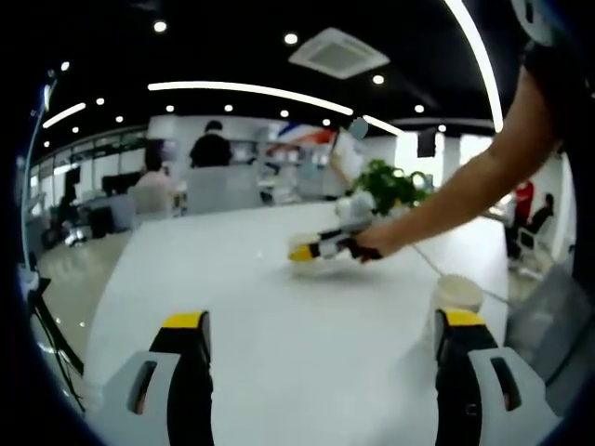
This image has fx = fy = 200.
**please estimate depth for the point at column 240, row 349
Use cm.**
~22.2 cm

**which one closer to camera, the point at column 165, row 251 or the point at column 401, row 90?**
The point at column 165, row 251

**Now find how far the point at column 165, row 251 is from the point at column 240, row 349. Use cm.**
~45.7 cm

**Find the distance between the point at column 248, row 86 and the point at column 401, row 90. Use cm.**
~292.2 cm

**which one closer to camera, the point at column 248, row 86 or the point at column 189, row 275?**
The point at column 189, row 275

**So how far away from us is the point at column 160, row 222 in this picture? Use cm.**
~76.0 cm

